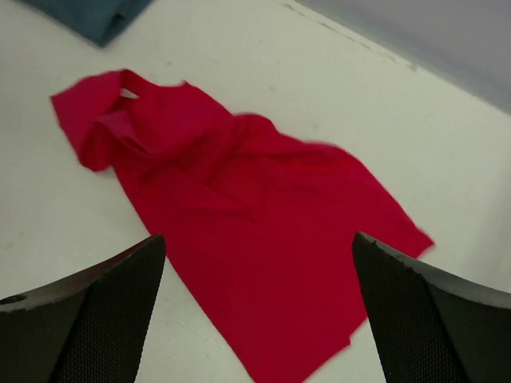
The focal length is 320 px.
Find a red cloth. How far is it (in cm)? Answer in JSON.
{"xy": [258, 209], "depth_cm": 45.4}
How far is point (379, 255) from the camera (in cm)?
12.0
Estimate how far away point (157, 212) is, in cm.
44.1
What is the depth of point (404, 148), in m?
0.490
